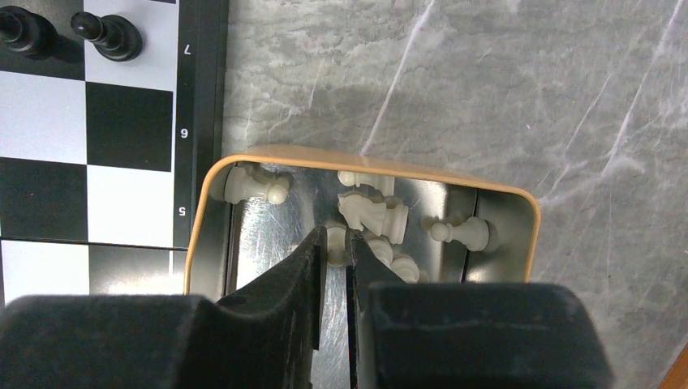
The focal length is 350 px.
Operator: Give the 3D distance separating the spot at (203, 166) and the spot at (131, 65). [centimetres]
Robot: roughly 4.5 centimetres
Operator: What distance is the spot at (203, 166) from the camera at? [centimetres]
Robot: About 14.2 centimetres from the camera.
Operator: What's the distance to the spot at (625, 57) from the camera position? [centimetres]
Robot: It's roughly 16.8 centimetres from the lens.
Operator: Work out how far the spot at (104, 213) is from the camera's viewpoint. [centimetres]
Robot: About 14.1 centimetres.
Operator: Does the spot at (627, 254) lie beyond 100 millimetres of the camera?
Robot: Yep.
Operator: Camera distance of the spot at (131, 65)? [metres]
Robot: Roughly 0.132 metres from the viewpoint.
